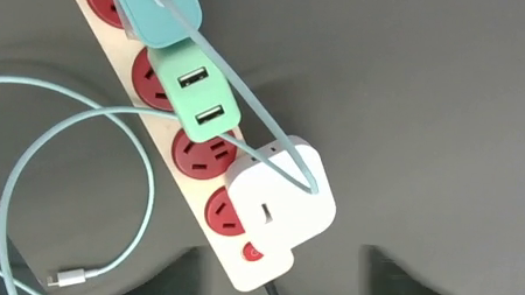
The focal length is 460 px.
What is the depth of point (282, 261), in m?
0.311
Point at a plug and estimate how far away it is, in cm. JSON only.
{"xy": [280, 216], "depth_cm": 27.2}
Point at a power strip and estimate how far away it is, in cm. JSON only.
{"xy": [249, 268], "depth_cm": 30.6}
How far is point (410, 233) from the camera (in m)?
0.386
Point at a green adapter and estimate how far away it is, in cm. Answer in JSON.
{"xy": [197, 90], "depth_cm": 19.2}
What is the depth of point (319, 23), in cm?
27.5
